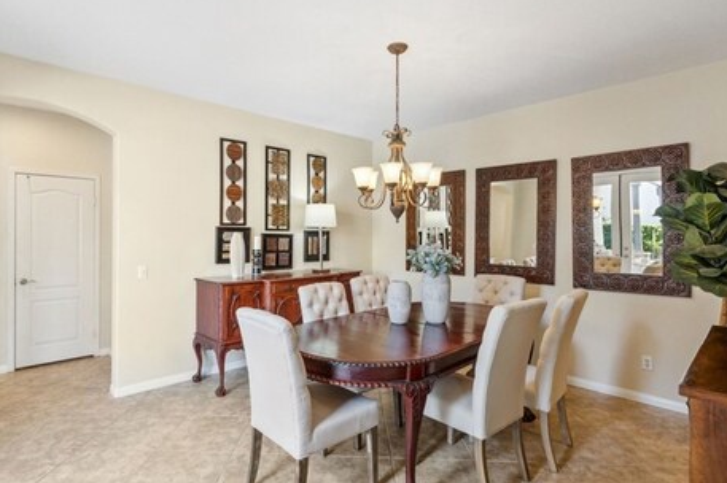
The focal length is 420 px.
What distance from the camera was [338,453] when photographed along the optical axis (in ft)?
8.54

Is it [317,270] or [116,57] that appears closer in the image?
[116,57]

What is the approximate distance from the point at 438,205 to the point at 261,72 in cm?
246

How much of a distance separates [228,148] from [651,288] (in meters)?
3.88

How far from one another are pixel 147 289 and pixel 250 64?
210 centimetres

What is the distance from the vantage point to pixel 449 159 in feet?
15.7

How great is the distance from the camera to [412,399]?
2032 millimetres

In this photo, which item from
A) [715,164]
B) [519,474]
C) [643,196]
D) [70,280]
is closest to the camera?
[519,474]

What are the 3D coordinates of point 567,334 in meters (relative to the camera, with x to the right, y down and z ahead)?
(1.17, 0.54, 2.56)

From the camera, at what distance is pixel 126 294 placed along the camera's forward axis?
340cm

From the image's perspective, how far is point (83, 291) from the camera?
4.31 metres

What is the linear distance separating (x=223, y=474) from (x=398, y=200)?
1974 mm

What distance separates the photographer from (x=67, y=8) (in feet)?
7.34

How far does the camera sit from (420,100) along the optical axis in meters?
3.97

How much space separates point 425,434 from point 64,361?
3804 millimetres

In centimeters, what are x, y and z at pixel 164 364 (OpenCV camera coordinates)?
(-180, 111, 362)

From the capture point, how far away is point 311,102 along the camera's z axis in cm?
394

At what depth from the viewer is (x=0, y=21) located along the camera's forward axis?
2319 mm

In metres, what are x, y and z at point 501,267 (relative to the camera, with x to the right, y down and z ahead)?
(1.36, 0.26, 4.33)

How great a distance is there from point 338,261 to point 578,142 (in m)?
2.76

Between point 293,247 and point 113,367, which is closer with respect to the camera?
point 113,367

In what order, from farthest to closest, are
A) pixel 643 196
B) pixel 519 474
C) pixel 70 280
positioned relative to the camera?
pixel 70 280
pixel 643 196
pixel 519 474

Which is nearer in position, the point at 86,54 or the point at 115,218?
the point at 86,54
